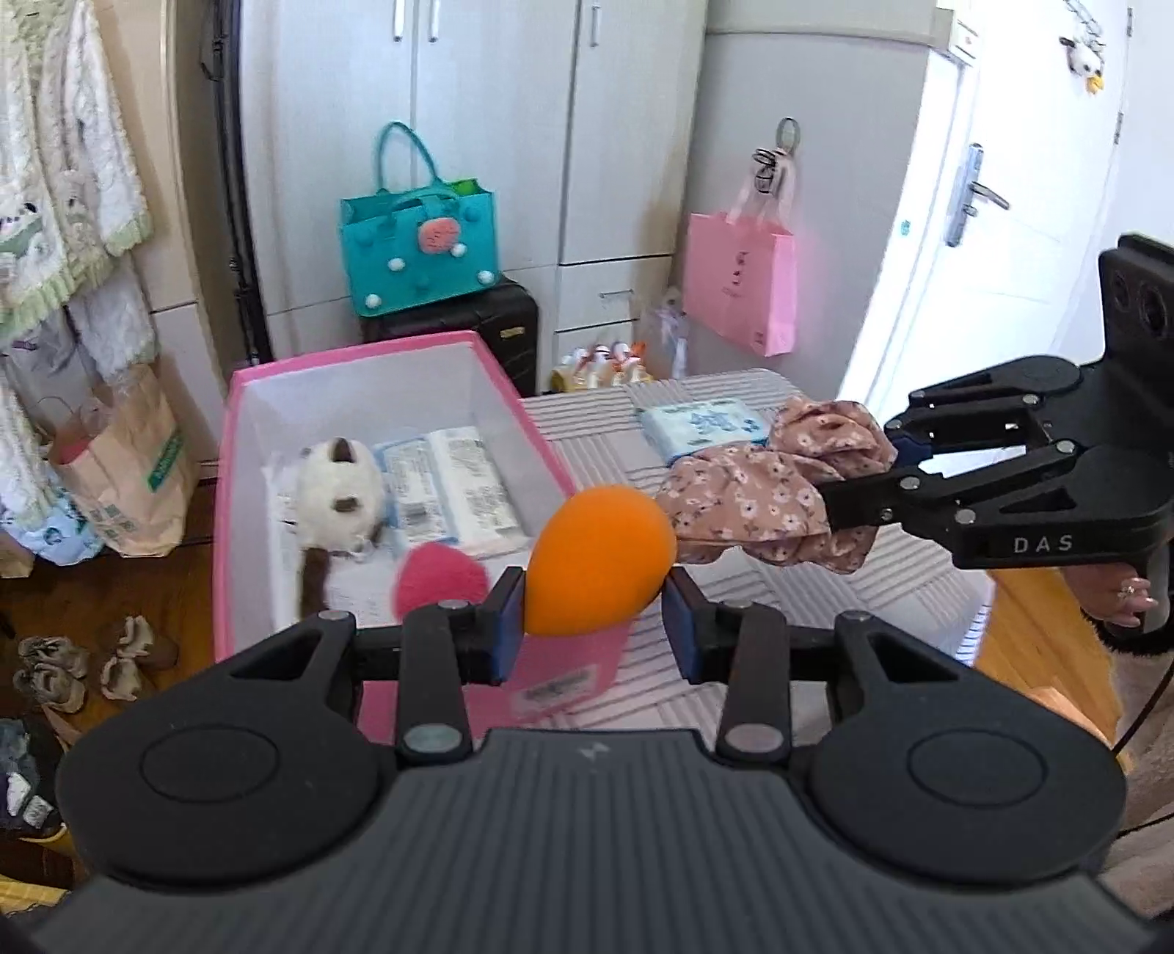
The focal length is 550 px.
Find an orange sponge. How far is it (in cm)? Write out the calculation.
Location: (601, 558)
Opposite edges: (529, 561), (673, 561)
Apparent size = 673 - 529 = 144 px
True size ≈ 3.9 cm
Distance from the camera = focal length * true size / apparent size = 550 * 3.9 / 144 = 14.9 cm
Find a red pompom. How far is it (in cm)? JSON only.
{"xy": [434, 574], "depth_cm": 33.3}
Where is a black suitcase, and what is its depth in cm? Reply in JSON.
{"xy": [503, 312], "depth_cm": 105.6}
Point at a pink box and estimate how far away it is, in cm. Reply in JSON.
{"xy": [381, 392], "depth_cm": 43.6}
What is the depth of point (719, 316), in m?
1.21
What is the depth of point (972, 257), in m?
0.89
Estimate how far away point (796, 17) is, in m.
0.82
